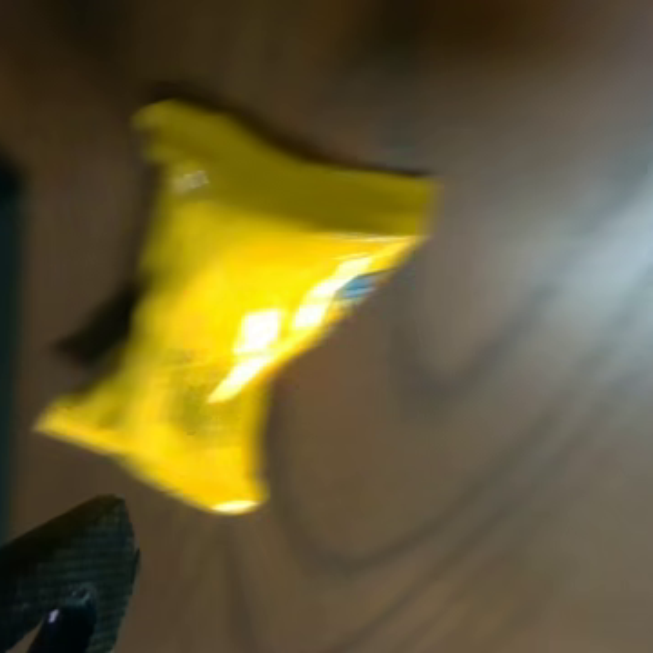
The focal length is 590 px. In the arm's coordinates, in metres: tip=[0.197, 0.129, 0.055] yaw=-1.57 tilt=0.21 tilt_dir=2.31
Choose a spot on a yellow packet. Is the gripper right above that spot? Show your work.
Yellow packet: at (283, 233)
Spot straight below the gripper: (453, 314)
Gap right in the image ≈ -0.034 m
Gap up in the image ≈ 0.031 m
Image right, in the arm's axes = (cos(yaw), sin(yaw)) = (cos(-1.57), sin(-1.57)) = (0.001, -1.000)
Image up, in the arm's axes = (-sin(yaw), cos(yaw)) = (1.000, 0.001)
Move = gap right · image right + gap up · image up = -0.034 · (0.001, -1.000) + 0.031 · (1.000, 0.001) = (0.031, 0.034) m
New position = tip + move = (0.197, 0.129) + (0.031, 0.034) = (0.228, 0.163) m
Length of the move = √(0.031² + 0.034²) = 0.046 m
Lined up (within 0.02 m)? 0.046 ≥ 0.02, so no
